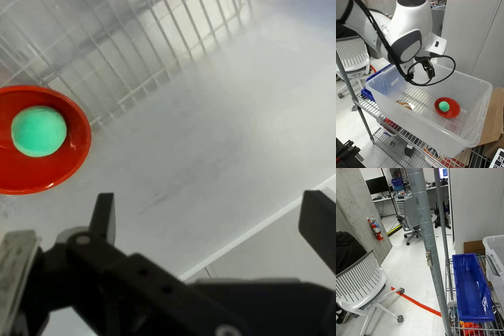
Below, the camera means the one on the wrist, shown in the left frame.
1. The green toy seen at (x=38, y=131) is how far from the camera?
Approximately 40.2 cm
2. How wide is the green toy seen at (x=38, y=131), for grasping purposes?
Approximately 6.5 cm
